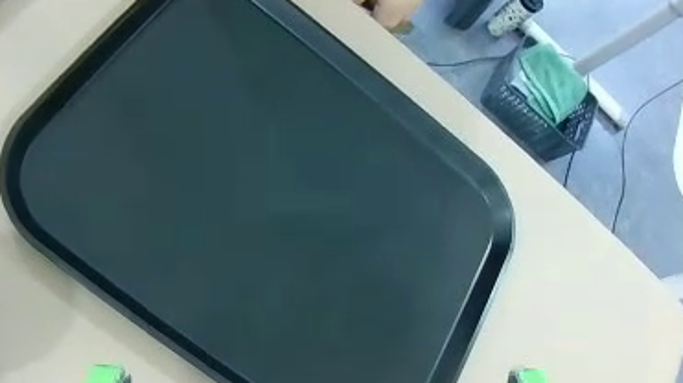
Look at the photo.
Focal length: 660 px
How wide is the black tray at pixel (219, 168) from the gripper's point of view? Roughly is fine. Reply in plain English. The breadth of the black tray at pixel (219, 168) is about 34cm.
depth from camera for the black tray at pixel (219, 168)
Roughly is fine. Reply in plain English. The estimated depth of the black tray at pixel (219, 168) from the camera is 45cm.
